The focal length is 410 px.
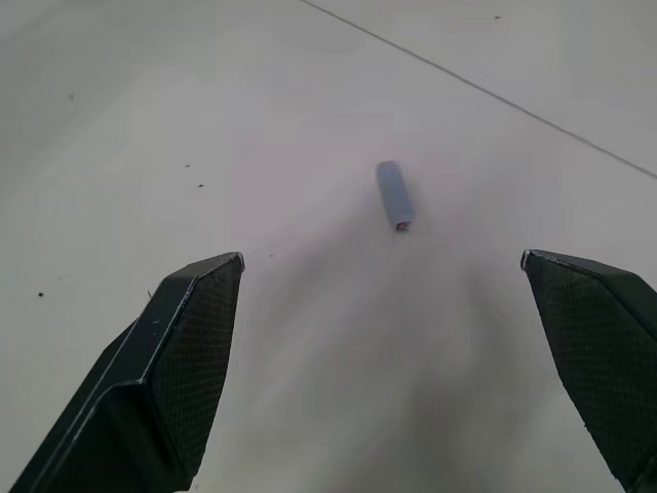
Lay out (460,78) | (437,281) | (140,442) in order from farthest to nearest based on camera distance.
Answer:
(460,78) > (437,281) > (140,442)

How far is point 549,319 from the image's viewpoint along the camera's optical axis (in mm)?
92

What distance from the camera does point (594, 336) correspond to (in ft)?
0.244

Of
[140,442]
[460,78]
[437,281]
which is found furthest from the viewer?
[460,78]

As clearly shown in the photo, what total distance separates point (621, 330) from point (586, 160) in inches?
5.55

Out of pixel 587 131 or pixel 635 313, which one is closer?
pixel 635 313

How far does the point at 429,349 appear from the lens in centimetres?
13.7

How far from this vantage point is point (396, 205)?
0.167m

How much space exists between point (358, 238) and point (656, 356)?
11.3 centimetres

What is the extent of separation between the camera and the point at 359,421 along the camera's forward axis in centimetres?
12.6

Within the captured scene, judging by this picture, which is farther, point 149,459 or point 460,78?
point 460,78

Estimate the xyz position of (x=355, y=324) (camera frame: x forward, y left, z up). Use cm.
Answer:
(14.5, -1.2, -2.8)

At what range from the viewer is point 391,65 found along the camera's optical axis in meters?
0.223

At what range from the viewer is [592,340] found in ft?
0.246

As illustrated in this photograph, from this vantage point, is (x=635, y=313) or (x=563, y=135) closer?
(x=635, y=313)

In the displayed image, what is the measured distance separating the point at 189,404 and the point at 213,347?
0.014 metres

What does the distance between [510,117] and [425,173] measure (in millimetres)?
56

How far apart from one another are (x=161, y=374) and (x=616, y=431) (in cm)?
7.6

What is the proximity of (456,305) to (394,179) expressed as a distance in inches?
2.38

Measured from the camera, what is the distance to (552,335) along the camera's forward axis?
91 mm

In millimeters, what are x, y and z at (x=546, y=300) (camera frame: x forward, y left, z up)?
(94, -52, -13)

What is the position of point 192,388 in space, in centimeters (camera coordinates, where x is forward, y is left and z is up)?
(6.9, 2.3, -2.5)

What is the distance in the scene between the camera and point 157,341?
0.062 m
